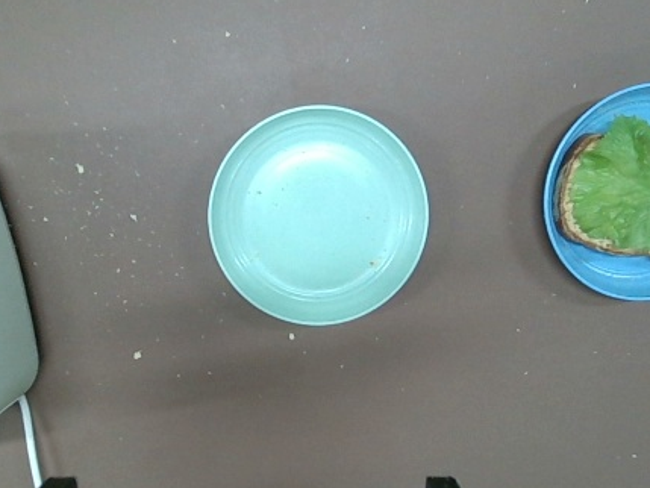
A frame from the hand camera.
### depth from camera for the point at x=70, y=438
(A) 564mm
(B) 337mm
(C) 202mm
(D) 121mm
(A) 564mm

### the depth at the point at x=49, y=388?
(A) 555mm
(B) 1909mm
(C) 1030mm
(A) 555mm

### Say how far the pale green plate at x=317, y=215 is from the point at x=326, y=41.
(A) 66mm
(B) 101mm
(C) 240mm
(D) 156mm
(D) 156mm

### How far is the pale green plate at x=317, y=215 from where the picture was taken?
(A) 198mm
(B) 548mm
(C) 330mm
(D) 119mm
(B) 548mm

